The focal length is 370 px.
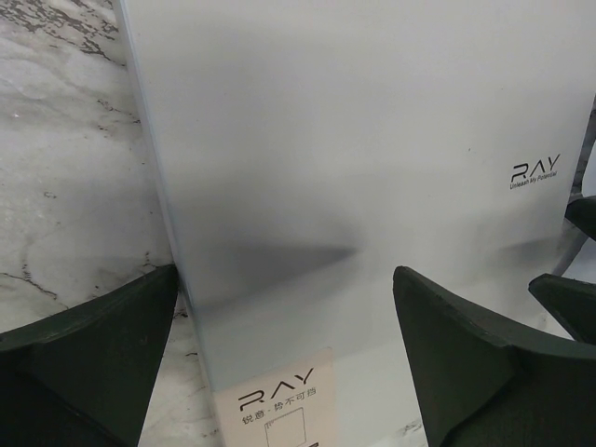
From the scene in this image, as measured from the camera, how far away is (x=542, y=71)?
6.96 inches

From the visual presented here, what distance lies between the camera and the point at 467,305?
0.325ft

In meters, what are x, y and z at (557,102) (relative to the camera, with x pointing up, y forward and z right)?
(0.066, 0.190, 0.135)

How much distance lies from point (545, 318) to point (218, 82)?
282 mm

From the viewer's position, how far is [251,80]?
0.12 m

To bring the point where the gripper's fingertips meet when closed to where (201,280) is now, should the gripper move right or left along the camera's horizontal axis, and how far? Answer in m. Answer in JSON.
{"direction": "left", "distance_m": 0.031}

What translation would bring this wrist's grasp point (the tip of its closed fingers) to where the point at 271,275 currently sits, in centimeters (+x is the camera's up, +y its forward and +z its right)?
(0.0, 0.0, -0.5)

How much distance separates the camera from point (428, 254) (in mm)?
187

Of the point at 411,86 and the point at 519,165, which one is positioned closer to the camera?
the point at 411,86

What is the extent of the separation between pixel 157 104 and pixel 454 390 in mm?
117

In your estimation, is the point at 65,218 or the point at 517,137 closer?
the point at 65,218

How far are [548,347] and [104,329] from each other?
10.0 cm

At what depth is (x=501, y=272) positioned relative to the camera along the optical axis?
0.22 meters

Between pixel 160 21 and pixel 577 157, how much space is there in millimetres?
235

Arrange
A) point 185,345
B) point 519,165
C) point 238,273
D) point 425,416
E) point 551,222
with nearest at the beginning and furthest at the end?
point 425,416 → point 238,273 → point 185,345 → point 519,165 → point 551,222

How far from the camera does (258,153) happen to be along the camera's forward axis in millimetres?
130

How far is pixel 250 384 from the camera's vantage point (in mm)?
164

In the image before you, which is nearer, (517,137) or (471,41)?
(471,41)

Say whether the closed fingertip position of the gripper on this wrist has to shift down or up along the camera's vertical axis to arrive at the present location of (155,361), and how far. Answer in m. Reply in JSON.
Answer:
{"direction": "down", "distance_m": 0.028}

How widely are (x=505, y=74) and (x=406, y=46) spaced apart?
2.36 inches

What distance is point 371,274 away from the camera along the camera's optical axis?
17.4 cm

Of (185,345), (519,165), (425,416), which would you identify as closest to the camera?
(425,416)

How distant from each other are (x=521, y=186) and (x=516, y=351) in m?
0.17

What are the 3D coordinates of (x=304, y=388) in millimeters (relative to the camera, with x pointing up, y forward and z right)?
(-80, 181, 2)

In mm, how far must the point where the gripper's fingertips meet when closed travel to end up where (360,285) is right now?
43

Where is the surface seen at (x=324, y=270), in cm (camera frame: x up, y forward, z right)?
(-1.9, 16.0, 1.0)

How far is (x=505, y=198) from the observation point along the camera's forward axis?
0.20 m
